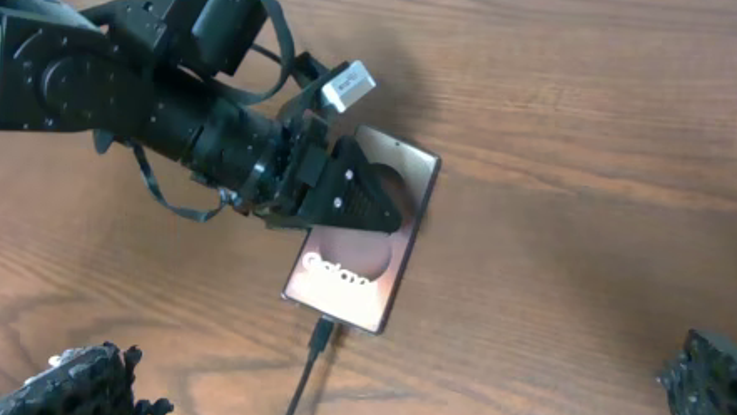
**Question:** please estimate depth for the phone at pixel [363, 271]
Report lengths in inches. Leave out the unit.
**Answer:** 16.5

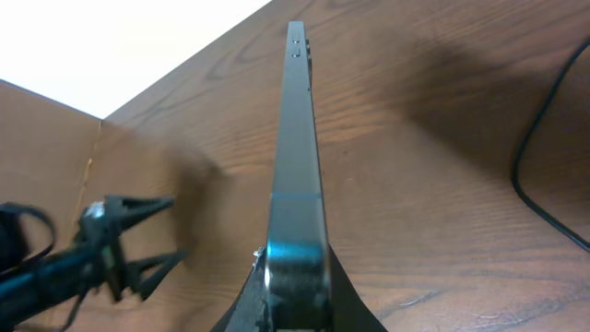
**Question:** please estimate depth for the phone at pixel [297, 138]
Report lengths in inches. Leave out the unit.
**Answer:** 3.4

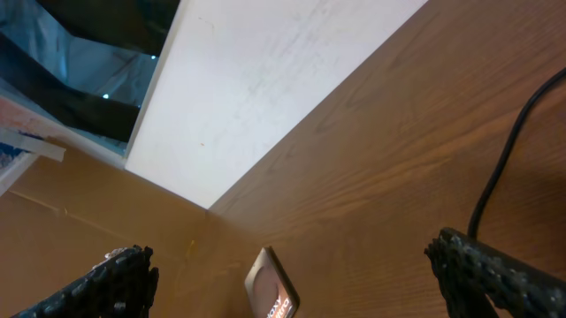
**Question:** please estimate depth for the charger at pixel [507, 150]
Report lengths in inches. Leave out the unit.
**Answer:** 9.0

